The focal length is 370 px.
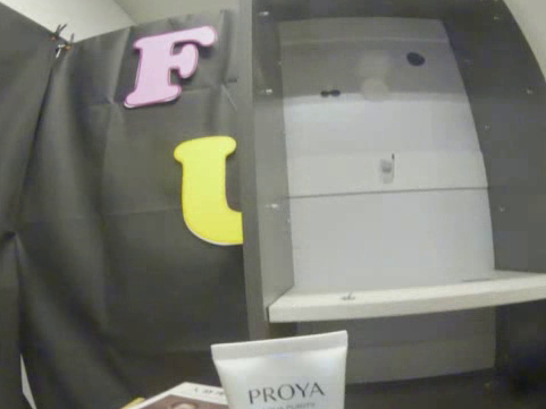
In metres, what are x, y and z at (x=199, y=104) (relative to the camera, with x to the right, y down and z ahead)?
(-0.227, -0.352, 1.067)

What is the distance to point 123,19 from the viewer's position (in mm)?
2413

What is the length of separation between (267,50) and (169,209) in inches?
24.06

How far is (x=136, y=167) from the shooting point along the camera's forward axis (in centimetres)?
101.9

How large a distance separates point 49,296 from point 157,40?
41.16 inches

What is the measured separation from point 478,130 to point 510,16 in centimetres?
28.5

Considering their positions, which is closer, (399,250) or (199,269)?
(399,250)

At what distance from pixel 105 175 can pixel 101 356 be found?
2.025 feet

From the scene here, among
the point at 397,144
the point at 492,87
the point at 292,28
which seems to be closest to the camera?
the point at 492,87

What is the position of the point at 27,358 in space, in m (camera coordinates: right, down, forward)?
(-0.802, 0.529, 0.870)

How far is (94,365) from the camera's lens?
897 mm

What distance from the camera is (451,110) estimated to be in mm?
651

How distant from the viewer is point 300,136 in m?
0.683

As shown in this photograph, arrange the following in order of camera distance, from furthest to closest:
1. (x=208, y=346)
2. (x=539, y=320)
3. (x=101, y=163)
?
(x=101, y=163) → (x=208, y=346) → (x=539, y=320)

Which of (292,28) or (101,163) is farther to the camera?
(101,163)

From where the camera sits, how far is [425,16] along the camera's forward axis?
697mm

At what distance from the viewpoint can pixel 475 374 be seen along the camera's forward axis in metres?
0.487

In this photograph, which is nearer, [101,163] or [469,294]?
[469,294]

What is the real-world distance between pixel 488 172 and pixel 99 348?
111.6cm

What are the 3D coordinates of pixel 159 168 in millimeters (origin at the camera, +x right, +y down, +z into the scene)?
(-328, -124, 1013)

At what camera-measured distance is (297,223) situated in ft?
2.108

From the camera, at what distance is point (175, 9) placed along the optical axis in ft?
8.306

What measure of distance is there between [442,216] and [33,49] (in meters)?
1.491
